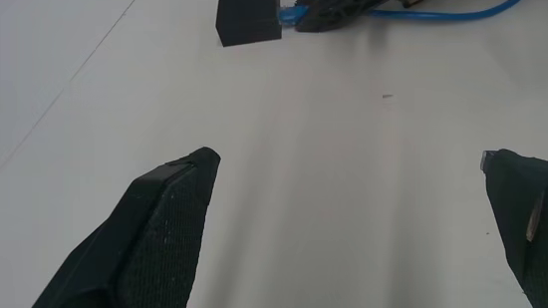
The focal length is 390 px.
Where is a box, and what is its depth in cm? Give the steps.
Location: (250, 9)
Endpoints: (217, 15), (279, 6)
Size in pixels = sqrt((279 - 217)**2 + (15 - 6)**2) = 63 px
True size ~ 4.6 cm
Depth = focal length * true size / size in pixels = 390 * 4.6 / 63 = 28.5 cm
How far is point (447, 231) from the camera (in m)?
0.19
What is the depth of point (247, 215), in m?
0.20
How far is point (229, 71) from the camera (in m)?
0.26
